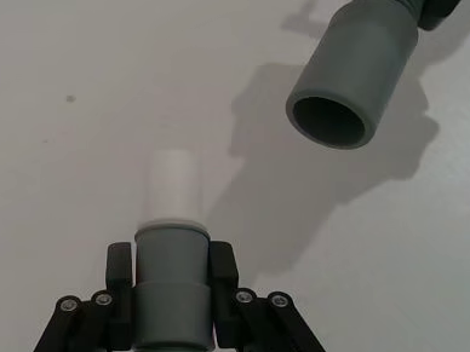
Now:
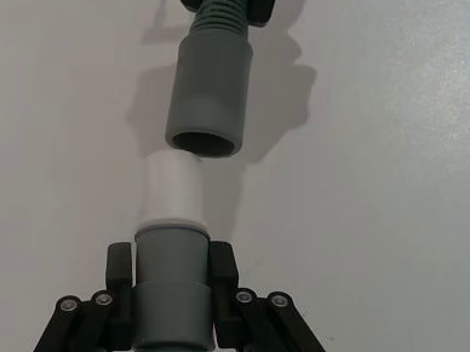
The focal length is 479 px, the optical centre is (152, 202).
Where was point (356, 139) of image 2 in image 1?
[465, 210]
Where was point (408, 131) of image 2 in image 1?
out of view
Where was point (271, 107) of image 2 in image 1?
[383, 150]
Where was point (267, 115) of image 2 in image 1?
[376, 157]
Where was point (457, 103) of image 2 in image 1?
out of view
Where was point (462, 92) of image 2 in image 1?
out of view
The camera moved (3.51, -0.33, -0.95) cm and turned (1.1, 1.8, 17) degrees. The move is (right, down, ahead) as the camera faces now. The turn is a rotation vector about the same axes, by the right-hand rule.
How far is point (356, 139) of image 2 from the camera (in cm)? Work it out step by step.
Same point in image 1: (465, 210)
Lens distortion: small
Corrected for the turn = (465, 210) rotated by (-1.1, -1.8, -17) degrees = (434, 131)
Shift in x = 434 - 356 = 78 px
Pixels from centre = 434 - 152 = 282 px
Depth = (focal length · move right - pixels from centre · move ahead) / shift = (479 · 3.51 - 282 · (-0.95)) / 78 = (1681.29 - (-267.9)) / 78 = 1949.19 / 78 = 25.0 cm
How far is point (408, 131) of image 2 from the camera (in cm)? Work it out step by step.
Same point in image 1: out of view, so can't triangulate
Depth by eye ≈ 24.3 cm
